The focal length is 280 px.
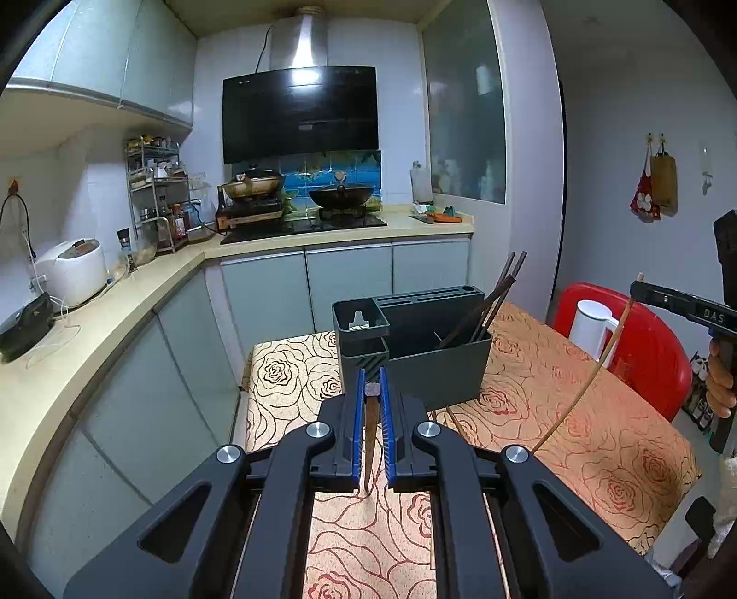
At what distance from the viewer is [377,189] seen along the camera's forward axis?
5.203 feet

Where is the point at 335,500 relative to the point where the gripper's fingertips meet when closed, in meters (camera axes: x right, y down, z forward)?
(-0.037, 0.189, 0.140)

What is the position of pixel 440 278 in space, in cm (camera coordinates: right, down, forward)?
(33.6, -12.4, 128.9)

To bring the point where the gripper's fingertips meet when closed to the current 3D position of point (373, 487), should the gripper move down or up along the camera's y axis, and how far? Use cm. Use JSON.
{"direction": "down", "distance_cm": 17.9}

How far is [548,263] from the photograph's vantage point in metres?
1.044

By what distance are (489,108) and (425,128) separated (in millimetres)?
682

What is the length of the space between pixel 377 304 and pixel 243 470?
0.300 metres

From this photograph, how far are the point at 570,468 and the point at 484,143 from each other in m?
1.169

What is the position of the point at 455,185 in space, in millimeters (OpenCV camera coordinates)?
(451, -618, 1322)

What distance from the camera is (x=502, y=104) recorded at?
0.778 m

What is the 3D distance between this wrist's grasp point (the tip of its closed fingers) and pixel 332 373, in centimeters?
37.4

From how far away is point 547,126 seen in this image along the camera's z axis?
0.789m

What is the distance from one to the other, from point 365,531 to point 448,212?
4.435 feet

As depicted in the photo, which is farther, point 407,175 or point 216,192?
point 407,175

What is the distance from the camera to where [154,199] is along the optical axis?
0.926 m

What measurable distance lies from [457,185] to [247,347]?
51.21 inches

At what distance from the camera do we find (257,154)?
126.2cm

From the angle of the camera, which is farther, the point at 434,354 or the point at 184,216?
the point at 184,216

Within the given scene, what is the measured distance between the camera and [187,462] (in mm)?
633

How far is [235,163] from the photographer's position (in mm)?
1260

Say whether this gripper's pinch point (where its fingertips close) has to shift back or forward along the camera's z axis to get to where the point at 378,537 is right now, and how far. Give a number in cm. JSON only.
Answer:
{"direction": "forward", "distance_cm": 9.5}

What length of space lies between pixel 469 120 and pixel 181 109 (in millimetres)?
1476

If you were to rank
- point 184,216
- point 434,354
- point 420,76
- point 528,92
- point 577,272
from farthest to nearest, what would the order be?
1. point 577,272
2. point 420,76
3. point 184,216
4. point 528,92
5. point 434,354

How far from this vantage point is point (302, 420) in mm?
387

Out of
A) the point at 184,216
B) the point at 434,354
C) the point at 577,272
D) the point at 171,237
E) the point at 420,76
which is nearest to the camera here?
the point at 434,354

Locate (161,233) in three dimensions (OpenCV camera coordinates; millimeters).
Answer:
(-936, -329, 1013)

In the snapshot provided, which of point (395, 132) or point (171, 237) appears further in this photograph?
point (395, 132)
